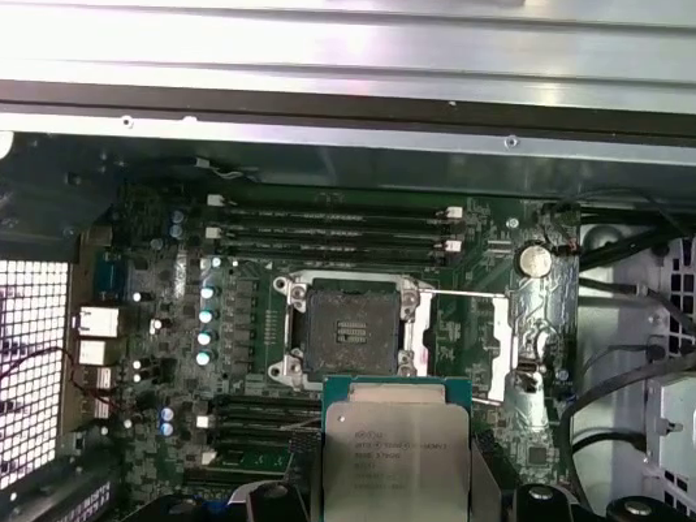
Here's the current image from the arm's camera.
### How long would a straight line from the spot at pixel (254, 337) to the cpu seen at (394, 461) be?
A. 4.3 inches
B. 7.6 inches
B

### Is it the case that the cpu seen at (394, 461) is closer to the camera than the spot at pixel (77, 283)?
A. Yes
B. No
A

### From this vantage point, how far off is the spot at pixel (398, 349)?
A. 7.7 inches
B. 12.8 inches
B

### what depth is the spot at pixel (254, 337) at
A. 6.7 inches
B. 13.0 inches
C. 1.8 inches
D. 3.5 inches
B

### What's the camera depth reading for the spot at pixel (211, 400)?
A. 12.8 inches
B. 6.8 inches
C. 3.6 inches
D. 24.1 inches
A

### How much distance separates the camera from the spot at pixel (63, 0)?
A. 29.3 inches
B. 14.3 inches
C. 60.1 inches
B

